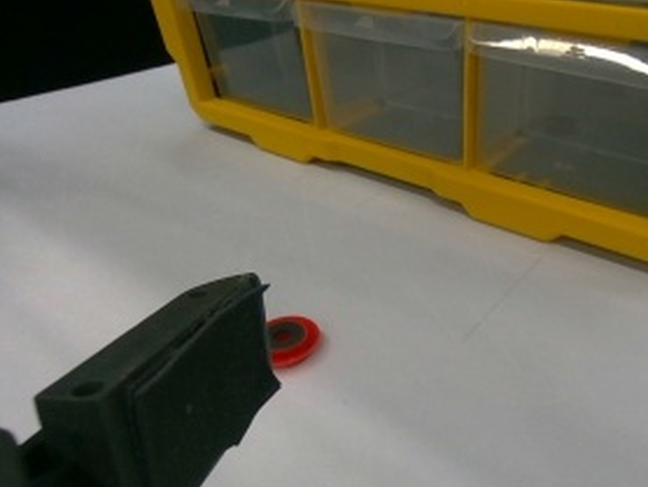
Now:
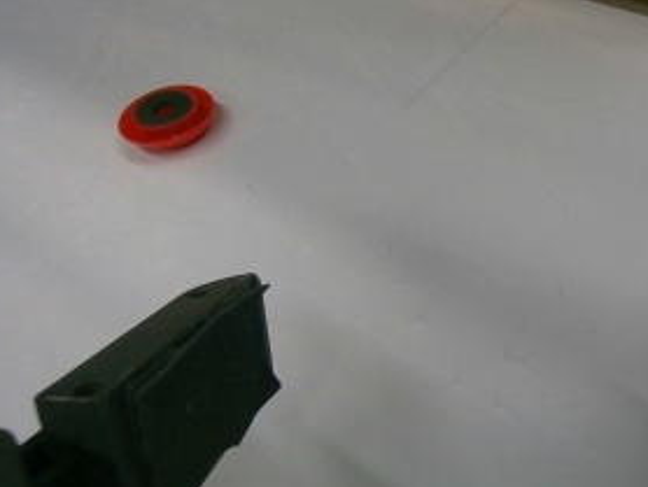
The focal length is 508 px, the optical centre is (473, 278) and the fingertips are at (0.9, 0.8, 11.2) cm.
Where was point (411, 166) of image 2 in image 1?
[468, 387]
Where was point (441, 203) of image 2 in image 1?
[492, 418]
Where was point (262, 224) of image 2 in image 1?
[353, 432]
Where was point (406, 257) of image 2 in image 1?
[466, 462]
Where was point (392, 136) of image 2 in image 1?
[454, 362]
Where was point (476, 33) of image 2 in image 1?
[514, 282]
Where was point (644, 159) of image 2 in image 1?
out of view
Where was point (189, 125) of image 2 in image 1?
[301, 350]
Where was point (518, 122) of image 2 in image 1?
[549, 353]
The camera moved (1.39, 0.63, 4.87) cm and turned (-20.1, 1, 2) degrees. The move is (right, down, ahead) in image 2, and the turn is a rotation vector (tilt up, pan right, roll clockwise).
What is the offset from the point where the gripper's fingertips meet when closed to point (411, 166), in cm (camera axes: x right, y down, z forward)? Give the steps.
Same point in image 1: (468, 387)
Lens distortion: small
Without the rotation = (468, 387) rotated by (20.1, -1, -2) degrees = (460, 207)
Parallax in x = 460 − 411 = 49 px
Pixels from centre = 460 − 473 = -13 px
Depth = (focal length × move right − pixels from centre × move ahead) ÷ parallax = (508 × 1.39 − (-13) × 4.87) ÷ 49 = (706.12 − (-63.31)) ÷ 49 = 769.43 ÷ 49 = 15.7 cm
Right of the camera = (x − centre x) × depth ÷ focal length = (411 − 473) × 15.7 ÷ 508 = -1.9 cm
Down from the camera = (y − centre y) × depth ÷ focal length = (166 − 278) × 15.7 ÷ 508 = -3.5 cm
Offset = (right, down, depth) − fingertips = (-1.9, -3.5, 15.7) − (0.9, 0.8, 11.2) = (-2.8, -4.3, 4.5) cm
Would closing now pinch that exact spot? no
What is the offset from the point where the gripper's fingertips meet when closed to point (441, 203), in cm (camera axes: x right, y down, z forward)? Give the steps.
Same point in image 1: (492, 418)
Lens distortion: small
Without the rotation = (492, 418) rotated by (20.1, -1, -2) degrees = (484, 236)
Parallax in x = 484 − 441 = 43 px
Pixels from centre = 484 − 473 = 11 px
Depth = (focal length × move right − pixels from centre × move ahead) ÷ parallax = (508 × 1.39 − 11 × 4.87) ÷ 43 = (706.12 − 53.57) ÷ 43 = 652.55 ÷ 43 = 15.2 cm
Right of the camera = (x − centre x) × depth ÷ focal length = (441 − 473) × 15.2 ÷ 508 = -1.0 cm
Down from the camera = (y − centre y) × depth ÷ focal length = (203 − 278) × 15.2 ÷ 508 = -2.2 cm
Offset = (right, down, depth) − fingertips = (-1.0, -2.2, 15.2) − (0.9, 0.8, 11.2) = (-1.9, -3.0, 4.0) cm
Would closing now pinch that exact spot? no
